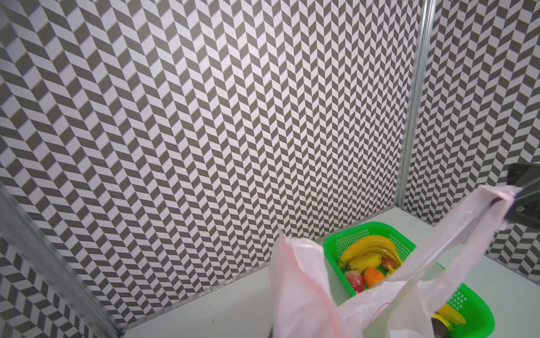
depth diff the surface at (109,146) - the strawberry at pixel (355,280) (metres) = -0.096
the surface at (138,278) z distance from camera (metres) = 0.583
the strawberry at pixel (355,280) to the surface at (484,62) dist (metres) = 0.705
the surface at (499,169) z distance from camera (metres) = 0.578
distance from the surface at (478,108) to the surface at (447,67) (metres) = 0.164
